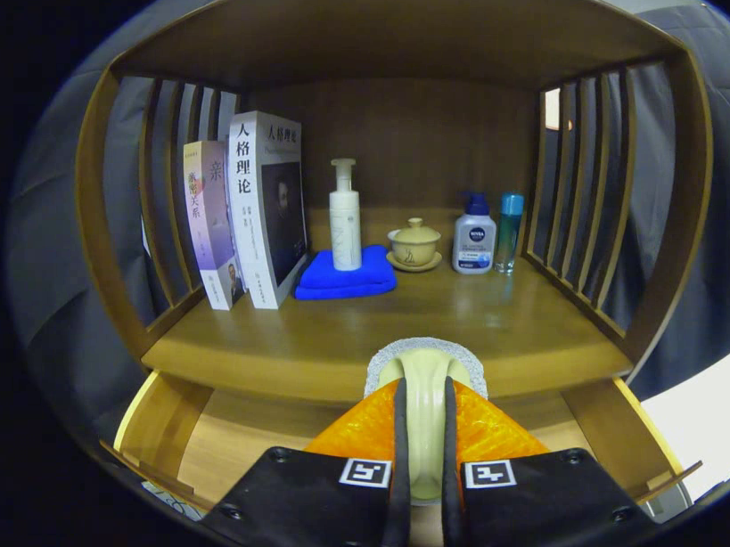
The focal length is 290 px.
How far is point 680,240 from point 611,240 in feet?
0.340

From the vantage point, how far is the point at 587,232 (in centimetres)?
26.9

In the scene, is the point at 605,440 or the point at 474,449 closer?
the point at 474,449

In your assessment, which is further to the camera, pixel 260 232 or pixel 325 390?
pixel 260 232

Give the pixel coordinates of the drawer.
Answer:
(155, 421)

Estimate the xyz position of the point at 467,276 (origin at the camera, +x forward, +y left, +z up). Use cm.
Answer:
(40.5, -14.8, -0.6)

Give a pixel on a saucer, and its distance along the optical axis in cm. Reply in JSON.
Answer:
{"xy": [414, 268], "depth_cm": 41.6}

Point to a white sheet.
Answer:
(722,416)

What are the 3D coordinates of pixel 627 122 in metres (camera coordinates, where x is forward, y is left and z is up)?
(0.159, -0.246, 0.177)

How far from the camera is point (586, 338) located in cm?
23.4

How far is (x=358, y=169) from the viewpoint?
445 millimetres

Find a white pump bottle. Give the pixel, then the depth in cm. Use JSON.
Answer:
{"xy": [344, 216], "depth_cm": 38.6}

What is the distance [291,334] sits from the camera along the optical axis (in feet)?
0.984

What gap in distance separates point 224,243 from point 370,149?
27.3cm

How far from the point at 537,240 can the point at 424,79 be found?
14.51 inches

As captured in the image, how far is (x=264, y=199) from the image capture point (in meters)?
0.305

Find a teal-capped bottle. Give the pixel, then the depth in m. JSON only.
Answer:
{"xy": [509, 232], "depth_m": 0.383}

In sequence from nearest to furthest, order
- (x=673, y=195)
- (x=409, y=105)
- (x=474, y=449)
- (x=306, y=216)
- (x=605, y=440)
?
(x=474, y=449) → (x=673, y=195) → (x=605, y=440) → (x=409, y=105) → (x=306, y=216)

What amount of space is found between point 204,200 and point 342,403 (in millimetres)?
271

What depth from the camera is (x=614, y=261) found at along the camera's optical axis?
227mm

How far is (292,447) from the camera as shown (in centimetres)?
26.6

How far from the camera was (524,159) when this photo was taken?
403mm

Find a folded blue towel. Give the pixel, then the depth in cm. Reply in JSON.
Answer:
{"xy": [346, 278], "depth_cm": 37.1}
